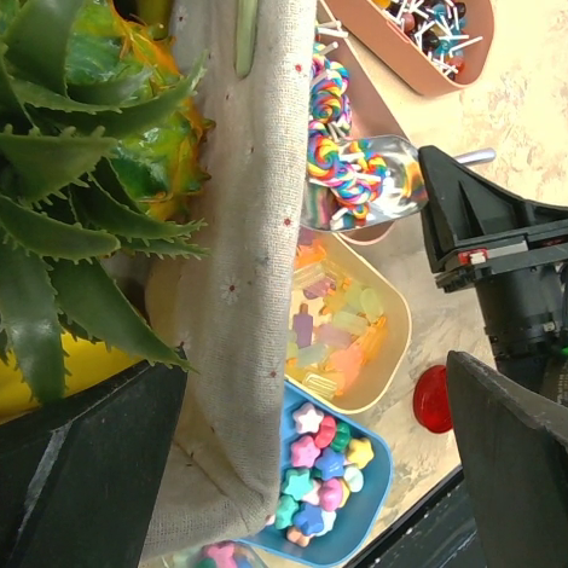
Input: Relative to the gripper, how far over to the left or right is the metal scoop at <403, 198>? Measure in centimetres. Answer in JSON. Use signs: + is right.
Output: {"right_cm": 5.2}
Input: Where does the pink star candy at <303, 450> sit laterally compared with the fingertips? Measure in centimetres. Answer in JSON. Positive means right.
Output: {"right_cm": -1.8}
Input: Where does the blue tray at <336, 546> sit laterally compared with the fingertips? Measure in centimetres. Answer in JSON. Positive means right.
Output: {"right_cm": 0.5}
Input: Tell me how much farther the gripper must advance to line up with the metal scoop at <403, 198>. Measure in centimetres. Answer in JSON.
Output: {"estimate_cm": 17.7}
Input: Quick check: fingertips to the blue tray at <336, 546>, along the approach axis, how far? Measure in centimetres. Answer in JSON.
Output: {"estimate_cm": 0.6}
